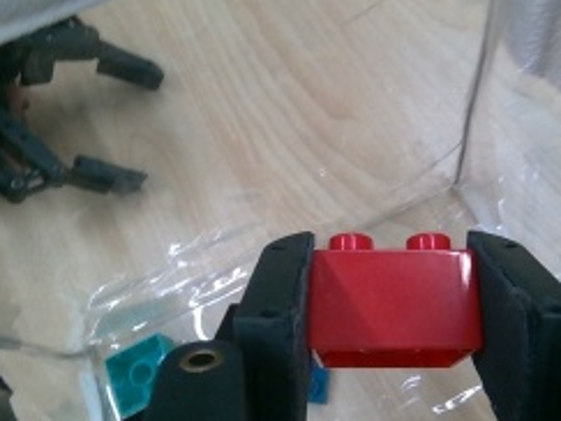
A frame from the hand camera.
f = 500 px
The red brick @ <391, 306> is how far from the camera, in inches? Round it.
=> 4 inches
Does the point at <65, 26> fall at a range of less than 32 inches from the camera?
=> yes
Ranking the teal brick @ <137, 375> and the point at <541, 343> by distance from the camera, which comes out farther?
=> the teal brick @ <137, 375>
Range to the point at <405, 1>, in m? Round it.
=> 0.34 meters
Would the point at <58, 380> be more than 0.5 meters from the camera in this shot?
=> no
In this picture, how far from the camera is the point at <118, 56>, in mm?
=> 336 millimeters
